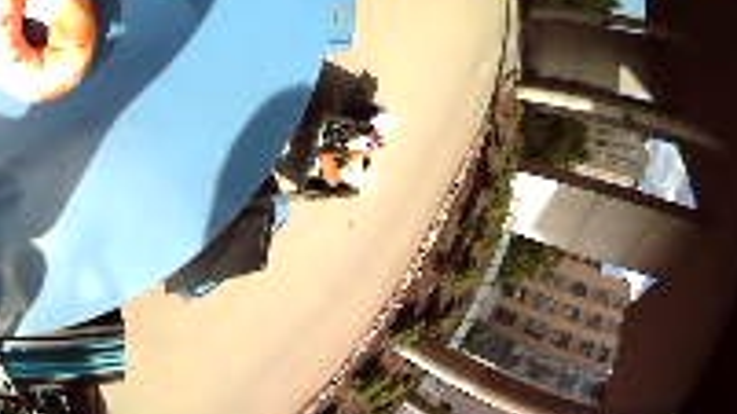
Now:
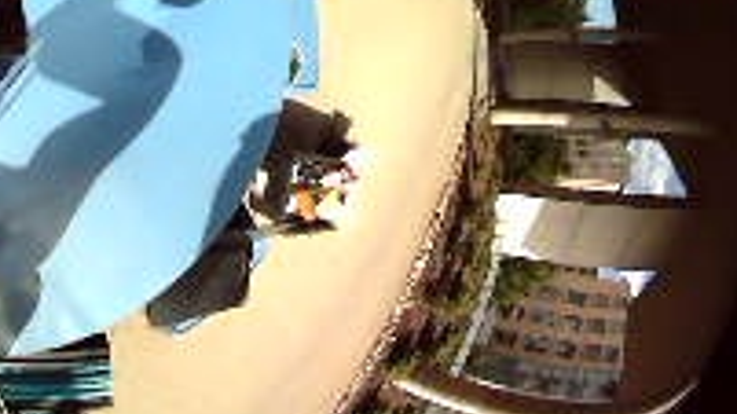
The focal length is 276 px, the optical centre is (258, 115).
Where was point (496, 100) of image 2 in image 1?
[522, 76]
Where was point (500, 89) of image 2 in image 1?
[527, 65]
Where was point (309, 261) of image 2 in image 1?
[328, 227]
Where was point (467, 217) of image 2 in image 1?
[483, 192]
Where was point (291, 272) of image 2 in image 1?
[309, 237]
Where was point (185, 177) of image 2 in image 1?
[210, 142]
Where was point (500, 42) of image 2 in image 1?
[531, 15]
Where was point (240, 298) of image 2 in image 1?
[258, 263]
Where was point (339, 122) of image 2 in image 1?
[367, 84]
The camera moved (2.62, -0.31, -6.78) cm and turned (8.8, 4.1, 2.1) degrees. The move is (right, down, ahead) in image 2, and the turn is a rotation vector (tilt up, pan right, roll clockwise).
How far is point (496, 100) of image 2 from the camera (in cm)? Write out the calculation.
In image 1: (522, 76)
Lens distortion: too large to triangulate
Depth by eye ~ 637.9 cm
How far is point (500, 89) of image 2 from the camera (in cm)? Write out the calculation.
In image 1: (527, 65)
Lens distortion: too large to triangulate
Depth by eye ~ 635.2 cm
